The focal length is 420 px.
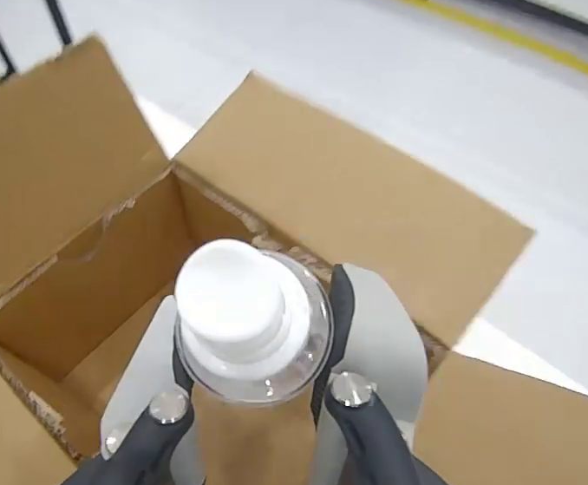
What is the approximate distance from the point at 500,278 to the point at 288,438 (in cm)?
25.3

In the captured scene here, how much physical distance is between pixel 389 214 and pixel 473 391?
152 mm

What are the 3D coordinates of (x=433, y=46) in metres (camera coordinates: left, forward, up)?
(-0.614, 1.991, 0.868)

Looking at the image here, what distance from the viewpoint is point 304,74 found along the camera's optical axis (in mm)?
1830

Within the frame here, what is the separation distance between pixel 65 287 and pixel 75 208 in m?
0.075

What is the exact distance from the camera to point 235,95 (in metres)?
0.431

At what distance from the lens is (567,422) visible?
24.1cm

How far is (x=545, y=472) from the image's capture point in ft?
0.732

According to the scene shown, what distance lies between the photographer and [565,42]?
2.046 metres

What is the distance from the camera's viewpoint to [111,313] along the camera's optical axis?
1.449ft

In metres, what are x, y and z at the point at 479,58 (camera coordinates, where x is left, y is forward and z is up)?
(-0.808, 1.953, 0.799)

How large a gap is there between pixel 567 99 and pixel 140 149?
6.527 ft

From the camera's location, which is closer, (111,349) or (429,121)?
(111,349)

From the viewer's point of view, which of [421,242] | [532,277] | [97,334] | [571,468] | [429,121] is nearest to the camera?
[571,468]

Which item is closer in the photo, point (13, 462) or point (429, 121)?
point (13, 462)

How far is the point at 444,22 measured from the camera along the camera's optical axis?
83.02 inches

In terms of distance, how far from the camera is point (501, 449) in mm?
242

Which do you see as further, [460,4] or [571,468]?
[460,4]

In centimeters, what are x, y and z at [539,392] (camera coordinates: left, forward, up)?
(-15.3, 26.1, -9.7)

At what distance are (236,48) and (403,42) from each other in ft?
2.504

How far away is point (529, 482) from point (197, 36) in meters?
2.108

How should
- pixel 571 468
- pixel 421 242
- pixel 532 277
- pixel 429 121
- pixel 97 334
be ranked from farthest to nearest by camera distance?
pixel 429 121
pixel 532 277
pixel 97 334
pixel 421 242
pixel 571 468

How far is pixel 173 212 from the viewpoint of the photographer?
1.458ft
